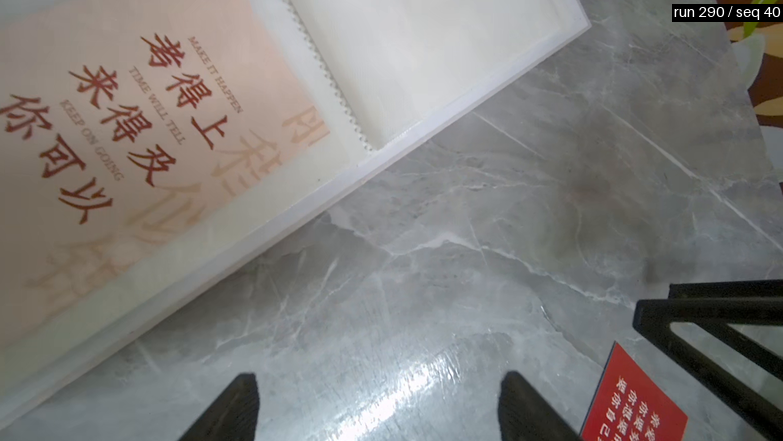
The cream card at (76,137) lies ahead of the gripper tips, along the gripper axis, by 0.065 m.
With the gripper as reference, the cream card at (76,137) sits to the left.
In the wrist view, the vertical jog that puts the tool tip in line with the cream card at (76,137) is 0.049 m up.
